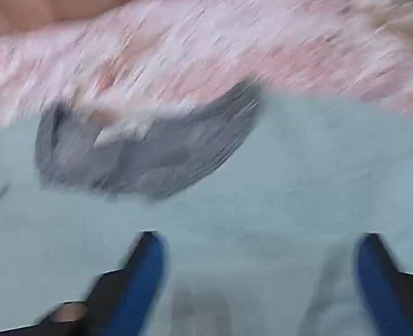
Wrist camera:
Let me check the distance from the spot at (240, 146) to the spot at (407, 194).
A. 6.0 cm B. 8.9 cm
B
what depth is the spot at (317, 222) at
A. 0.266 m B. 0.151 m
B
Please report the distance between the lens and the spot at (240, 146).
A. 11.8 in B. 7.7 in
B
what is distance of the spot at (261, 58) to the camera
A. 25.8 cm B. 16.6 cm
A
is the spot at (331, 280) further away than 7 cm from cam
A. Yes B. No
A
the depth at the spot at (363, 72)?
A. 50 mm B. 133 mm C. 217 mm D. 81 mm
C
